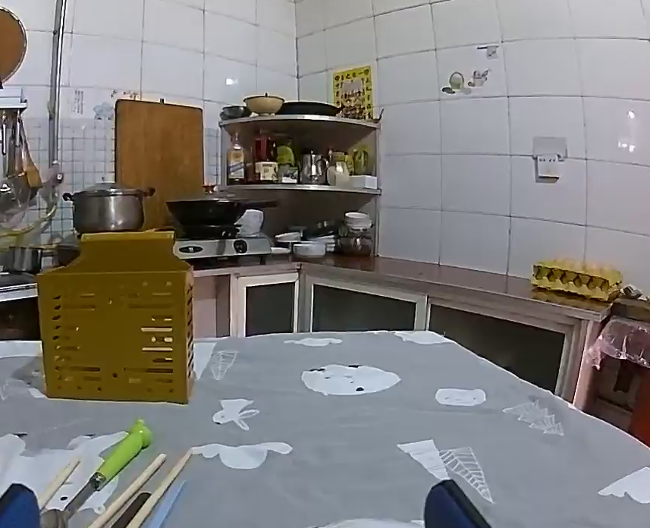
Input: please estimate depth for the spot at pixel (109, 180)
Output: About 1.75 meters.
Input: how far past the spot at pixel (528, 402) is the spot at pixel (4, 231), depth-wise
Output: About 0.93 meters.
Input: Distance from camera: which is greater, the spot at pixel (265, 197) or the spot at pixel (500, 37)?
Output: The spot at pixel (265, 197).
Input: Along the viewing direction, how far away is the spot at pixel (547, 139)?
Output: About 1.67 meters.
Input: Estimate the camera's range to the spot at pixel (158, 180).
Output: About 1.90 meters.
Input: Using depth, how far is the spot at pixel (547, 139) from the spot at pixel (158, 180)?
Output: About 1.62 meters.
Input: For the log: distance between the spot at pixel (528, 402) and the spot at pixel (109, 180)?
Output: About 1.76 meters.
